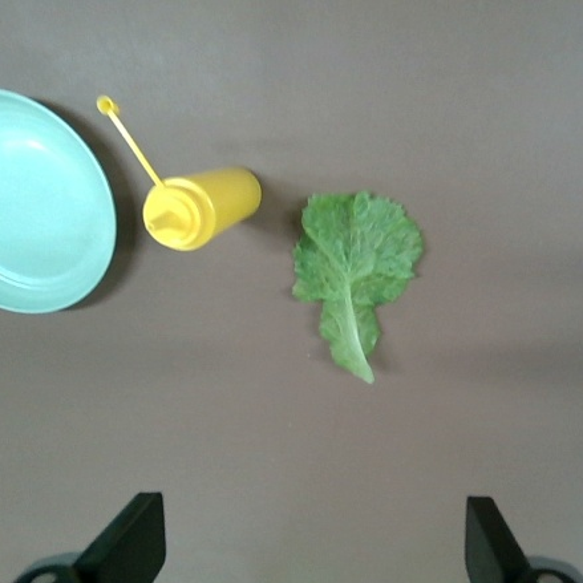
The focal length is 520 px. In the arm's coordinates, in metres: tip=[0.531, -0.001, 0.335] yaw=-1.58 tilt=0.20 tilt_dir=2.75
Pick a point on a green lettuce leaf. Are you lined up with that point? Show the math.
Green lettuce leaf: at (357, 251)
Spot straight below the gripper: (364, 281)
Gap right in the image ≈ -0.006 m
Gap up in the image ≈ 0.028 m
Image right, in the arm's axes = (cos(yaw), sin(yaw)) = (cos(-1.58), sin(-1.58)) = (-0.009, -1.000)
Image up, in the arm's axes = (-sin(yaw), cos(yaw)) = (1.000, -0.009)
Move = gap right × image right + gap up × image up = -0.006 × (-0.009, -1.000) + 0.028 × (1.000, -0.009) = (0.028, 0.006) m
New position = tip + move = (0.531, -0.001) + (0.028, 0.006) = (0.559, 0.005) m
Length of the move = √(0.028² + 0.006²) = 0.029 m
Lined up (within 0.02 m)? 0.029 ≥ 0.02, so no
